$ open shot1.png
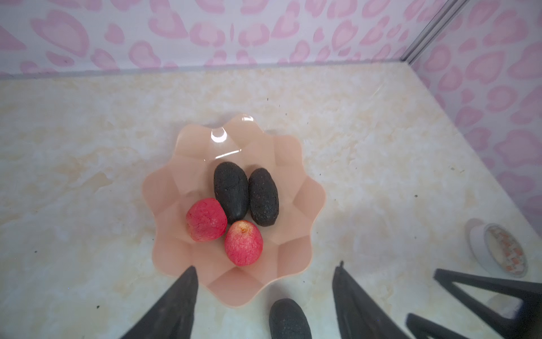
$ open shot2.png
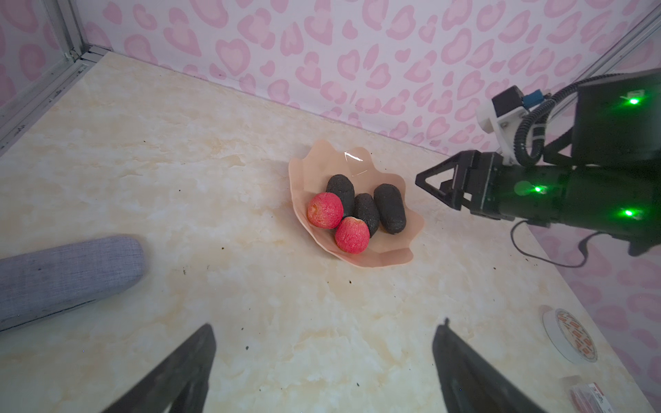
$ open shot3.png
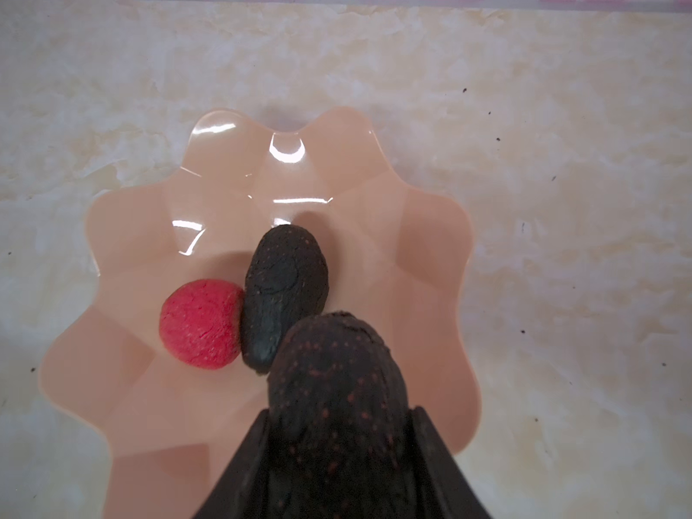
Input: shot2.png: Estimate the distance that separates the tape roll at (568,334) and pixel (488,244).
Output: The Euclidean distance from the tape roll at (568,334) to pixel (488,244) measures 20.1 centimetres.
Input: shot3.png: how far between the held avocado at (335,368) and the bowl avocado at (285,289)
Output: In the real scene, the held avocado at (335,368) and the bowl avocado at (285,289) are separated by 10.3 centimetres, point to point.
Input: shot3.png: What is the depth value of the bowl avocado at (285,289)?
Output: The distance between the camera and the bowl avocado at (285,289) comes out to 17.5 centimetres.
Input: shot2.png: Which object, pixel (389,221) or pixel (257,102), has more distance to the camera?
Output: Given pixel (389,221) and pixel (257,102), the farther one from the lens is pixel (257,102).
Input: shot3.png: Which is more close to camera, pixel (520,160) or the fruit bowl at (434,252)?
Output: Between pixel (520,160) and the fruit bowl at (434,252), the lens is nearest to the fruit bowl at (434,252).
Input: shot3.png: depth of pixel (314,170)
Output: From the lens, pixel (314,170) is about 21.2 centimetres away.
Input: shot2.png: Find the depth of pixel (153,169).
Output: Pixel (153,169) lies at roughly 34.9 centimetres from the camera.
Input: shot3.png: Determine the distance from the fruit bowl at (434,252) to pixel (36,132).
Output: The segment joining the fruit bowl at (434,252) and pixel (36,132) has a length of 41.3 centimetres.
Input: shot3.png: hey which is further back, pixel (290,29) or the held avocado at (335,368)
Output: Of pixel (290,29) and the held avocado at (335,368), the one farther from the camera is pixel (290,29).
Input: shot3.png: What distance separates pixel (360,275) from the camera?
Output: The camera sees pixel (360,275) at a depth of 21.5 centimetres.
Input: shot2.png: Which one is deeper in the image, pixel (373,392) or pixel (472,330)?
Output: Of the pair pixel (472,330) and pixel (373,392), the one farther out is pixel (472,330).
